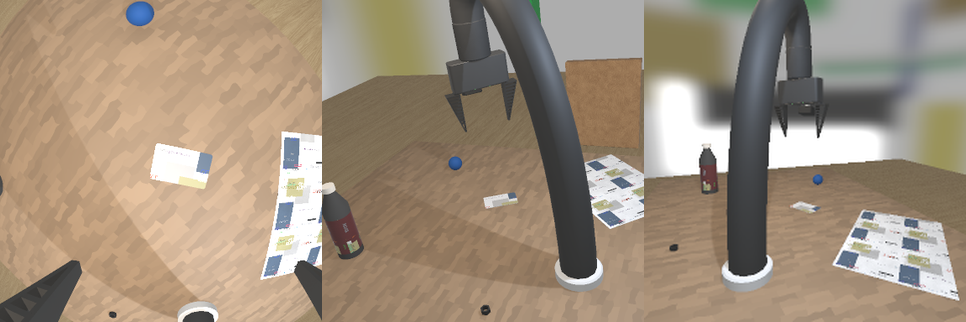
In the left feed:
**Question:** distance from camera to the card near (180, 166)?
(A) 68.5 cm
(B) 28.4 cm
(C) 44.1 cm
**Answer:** B

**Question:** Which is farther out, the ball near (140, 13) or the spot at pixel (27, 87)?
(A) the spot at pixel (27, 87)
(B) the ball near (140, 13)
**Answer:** A

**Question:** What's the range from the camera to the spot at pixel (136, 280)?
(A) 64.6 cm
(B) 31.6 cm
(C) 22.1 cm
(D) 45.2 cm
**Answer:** B

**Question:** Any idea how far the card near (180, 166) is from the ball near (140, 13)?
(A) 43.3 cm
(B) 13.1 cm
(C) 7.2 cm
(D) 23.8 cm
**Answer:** D

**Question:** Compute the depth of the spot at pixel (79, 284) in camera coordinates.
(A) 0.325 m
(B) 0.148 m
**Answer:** A

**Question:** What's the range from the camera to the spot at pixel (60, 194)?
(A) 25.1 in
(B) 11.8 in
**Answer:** B

